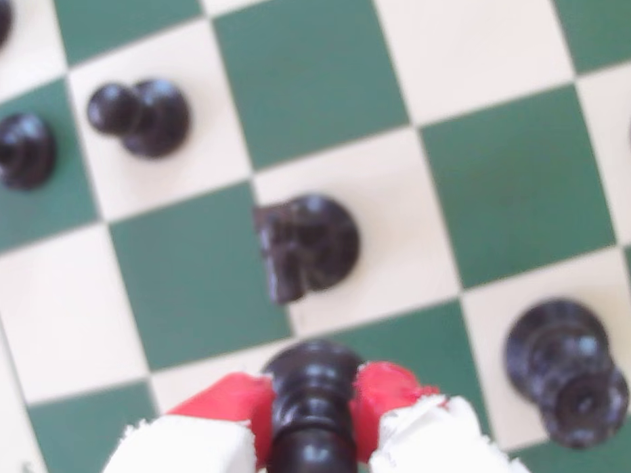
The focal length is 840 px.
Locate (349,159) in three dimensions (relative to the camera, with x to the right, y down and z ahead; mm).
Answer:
(7, -17, 181)

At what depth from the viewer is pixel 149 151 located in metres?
0.183

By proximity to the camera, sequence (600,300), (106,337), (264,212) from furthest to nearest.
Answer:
(106,337)
(600,300)
(264,212)

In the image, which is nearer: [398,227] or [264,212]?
[264,212]

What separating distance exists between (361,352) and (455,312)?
0.023 meters

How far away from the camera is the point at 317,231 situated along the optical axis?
167 mm

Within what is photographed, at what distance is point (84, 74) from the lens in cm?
19.0

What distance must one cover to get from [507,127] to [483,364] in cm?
5.2

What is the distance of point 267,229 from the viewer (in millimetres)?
148

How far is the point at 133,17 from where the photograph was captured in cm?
18.6

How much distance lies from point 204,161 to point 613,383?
0.340ft

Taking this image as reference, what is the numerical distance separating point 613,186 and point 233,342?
93 millimetres

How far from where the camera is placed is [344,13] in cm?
17.8

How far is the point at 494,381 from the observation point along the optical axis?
7.08 inches

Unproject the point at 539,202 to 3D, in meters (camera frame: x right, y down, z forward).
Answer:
(0.049, -0.007, 0.175)

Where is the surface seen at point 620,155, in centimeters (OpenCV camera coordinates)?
(6.7, -1.7, 17.1)

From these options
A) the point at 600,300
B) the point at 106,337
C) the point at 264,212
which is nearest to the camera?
the point at 264,212

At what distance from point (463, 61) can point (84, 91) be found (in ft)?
0.288

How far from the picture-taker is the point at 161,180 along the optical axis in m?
0.189

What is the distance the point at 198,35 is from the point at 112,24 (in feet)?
0.072

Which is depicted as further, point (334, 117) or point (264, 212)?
point (334, 117)

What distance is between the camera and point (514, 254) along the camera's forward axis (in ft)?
0.581
